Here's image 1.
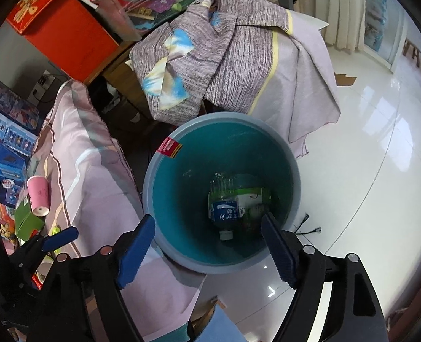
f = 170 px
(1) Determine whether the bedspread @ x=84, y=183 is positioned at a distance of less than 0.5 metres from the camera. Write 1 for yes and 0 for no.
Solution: 1
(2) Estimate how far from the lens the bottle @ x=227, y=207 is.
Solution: Around 0.369 metres
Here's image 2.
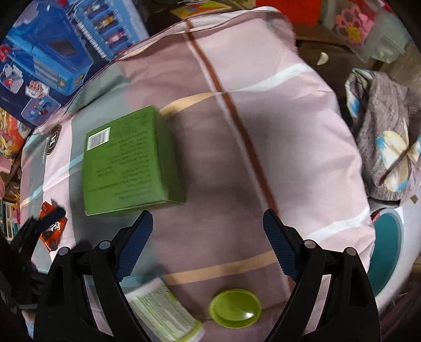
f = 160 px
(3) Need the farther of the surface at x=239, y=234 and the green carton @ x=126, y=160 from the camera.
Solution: The surface at x=239, y=234
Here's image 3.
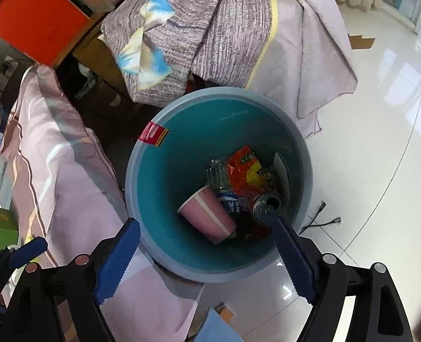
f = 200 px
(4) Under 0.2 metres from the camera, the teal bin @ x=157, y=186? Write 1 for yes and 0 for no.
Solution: 0
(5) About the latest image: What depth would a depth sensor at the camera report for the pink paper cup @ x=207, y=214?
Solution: Around 0.304 metres
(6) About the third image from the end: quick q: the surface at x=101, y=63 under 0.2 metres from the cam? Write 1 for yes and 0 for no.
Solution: 0
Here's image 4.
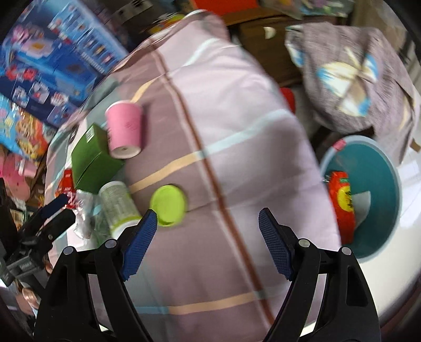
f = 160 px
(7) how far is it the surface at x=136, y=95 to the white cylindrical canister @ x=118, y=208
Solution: Around 0.251 metres
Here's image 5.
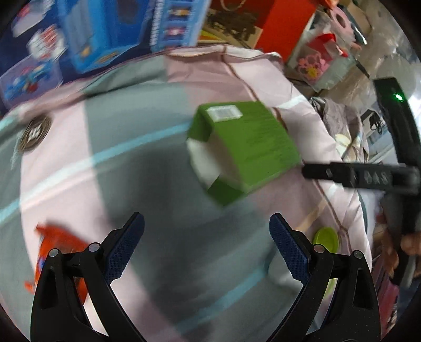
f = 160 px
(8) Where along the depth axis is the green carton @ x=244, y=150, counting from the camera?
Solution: Around 0.140 metres
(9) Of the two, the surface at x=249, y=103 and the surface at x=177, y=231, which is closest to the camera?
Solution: The surface at x=177, y=231
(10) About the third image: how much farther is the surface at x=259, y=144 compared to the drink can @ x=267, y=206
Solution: Around 0.057 metres
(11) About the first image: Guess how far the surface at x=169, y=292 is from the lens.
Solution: Around 0.148 metres
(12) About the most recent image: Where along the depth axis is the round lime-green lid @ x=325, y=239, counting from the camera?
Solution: Around 0.183 metres
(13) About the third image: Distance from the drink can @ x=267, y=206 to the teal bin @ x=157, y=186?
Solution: Around 0.174 metres
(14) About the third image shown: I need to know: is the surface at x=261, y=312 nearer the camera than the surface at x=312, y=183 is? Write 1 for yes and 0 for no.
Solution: 0
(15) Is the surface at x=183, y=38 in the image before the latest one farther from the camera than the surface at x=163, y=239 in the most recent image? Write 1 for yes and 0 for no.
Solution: 1
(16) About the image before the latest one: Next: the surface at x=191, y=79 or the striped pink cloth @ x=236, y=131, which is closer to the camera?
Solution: The striped pink cloth @ x=236, y=131
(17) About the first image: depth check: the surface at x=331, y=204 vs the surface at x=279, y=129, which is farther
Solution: The surface at x=331, y=204
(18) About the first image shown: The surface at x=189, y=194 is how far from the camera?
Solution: Around 0.380 metres
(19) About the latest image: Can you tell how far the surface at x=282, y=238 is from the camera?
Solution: Around 0.085 metres
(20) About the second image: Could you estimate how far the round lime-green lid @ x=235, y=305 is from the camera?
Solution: Around 0.130 metres
